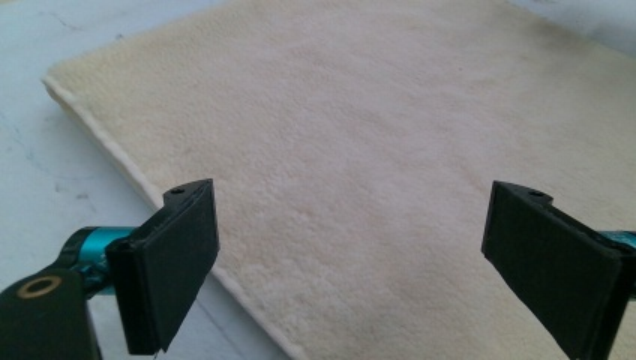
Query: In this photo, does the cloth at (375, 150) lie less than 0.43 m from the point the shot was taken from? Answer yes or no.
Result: yes
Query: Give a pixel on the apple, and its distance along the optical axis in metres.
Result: apple not found
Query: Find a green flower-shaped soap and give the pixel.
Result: can't see any green flower-shaped soap
